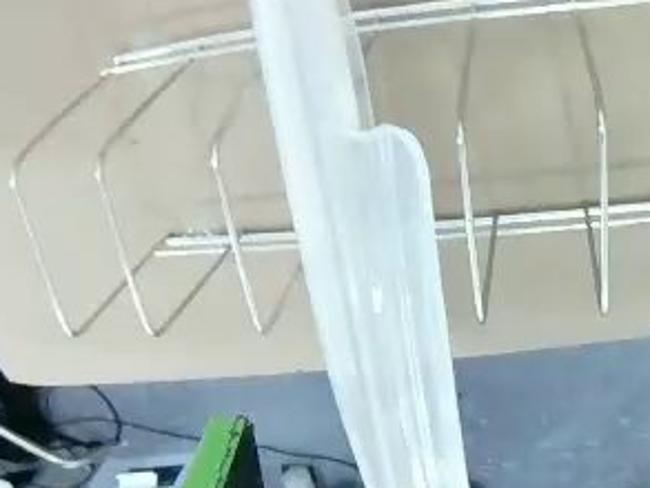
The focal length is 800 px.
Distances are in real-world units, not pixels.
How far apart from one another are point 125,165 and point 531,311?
0.194 m

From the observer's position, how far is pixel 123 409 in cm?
174.8

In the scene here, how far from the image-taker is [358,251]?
158mm

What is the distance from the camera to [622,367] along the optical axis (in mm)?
1372

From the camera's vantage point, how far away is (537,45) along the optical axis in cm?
29.1

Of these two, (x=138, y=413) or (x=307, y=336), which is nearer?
(x=307, y=336)

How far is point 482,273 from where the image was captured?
0.346 meters

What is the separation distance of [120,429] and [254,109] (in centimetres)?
158.7

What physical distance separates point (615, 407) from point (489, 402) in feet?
0.788

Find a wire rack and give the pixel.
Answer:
(631,156)

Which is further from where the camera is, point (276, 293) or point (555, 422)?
point (555, 422)

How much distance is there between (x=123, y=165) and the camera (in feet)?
1.168

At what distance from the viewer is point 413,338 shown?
0.165m

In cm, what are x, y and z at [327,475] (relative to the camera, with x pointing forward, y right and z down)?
(172.3, -0.5, 50.9)

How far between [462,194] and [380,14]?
82 millimetres

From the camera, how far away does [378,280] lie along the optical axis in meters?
0.160

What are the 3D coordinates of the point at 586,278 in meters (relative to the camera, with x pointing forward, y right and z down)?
(0.335, 0.113, 0.016)

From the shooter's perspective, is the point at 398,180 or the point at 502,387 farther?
the point at 502,387
